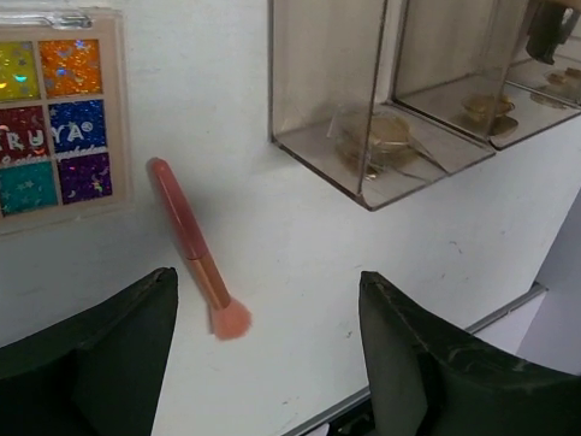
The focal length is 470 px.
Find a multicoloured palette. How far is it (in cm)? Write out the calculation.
Pixel: (16, 136)
Edge pixels: (7, 31), (19, 216)
Size in pixels = sqrt((19 - 7)**2 + (216 - 31)**2) = 185 px
Physical size ~ 6.0 cm
Depth = focal length * physical size / size in pixels = 470 * 6.0 / 185 = 15.2 cm
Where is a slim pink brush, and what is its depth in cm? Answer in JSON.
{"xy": [232, 318], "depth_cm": 25.4}
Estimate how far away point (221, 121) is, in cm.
19.5
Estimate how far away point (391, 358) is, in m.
0.103
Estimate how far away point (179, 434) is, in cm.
29.1
